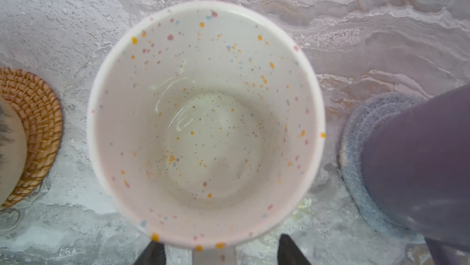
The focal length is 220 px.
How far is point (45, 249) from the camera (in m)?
0.159
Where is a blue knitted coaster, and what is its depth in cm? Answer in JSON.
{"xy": [357, 136], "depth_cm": 17.6}
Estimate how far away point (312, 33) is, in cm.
20.0
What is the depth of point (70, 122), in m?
0.180
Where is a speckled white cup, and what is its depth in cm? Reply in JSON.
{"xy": [207, 122], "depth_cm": 17.2}
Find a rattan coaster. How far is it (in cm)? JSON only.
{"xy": [37, 122], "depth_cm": 17.4}
